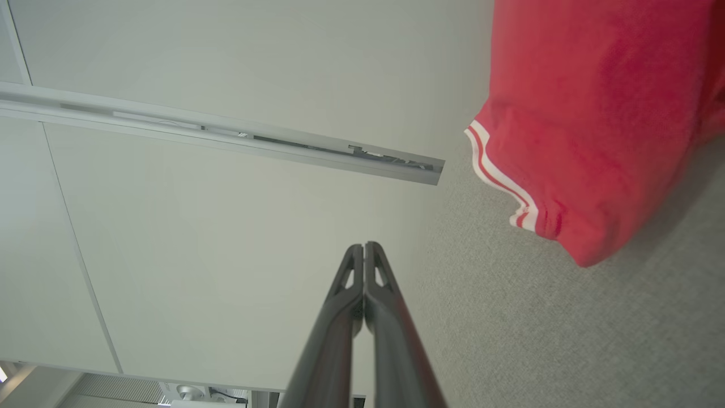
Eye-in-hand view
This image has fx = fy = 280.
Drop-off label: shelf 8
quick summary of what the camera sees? A gripper pointing at a grey surface with a red garment with a white-striped edge on it, next to pale panels.
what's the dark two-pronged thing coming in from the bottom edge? gripper fingers
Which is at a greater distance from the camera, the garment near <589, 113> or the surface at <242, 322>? The surface at <242, 322>.
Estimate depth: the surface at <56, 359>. 93.1 cm.
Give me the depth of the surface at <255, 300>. 91.6 cm.
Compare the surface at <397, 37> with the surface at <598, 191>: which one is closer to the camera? The surface at <598, 191>.
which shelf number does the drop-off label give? shelf 8
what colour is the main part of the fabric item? red
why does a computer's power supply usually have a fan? To blow out the heat it makes while converting mains power to DC.
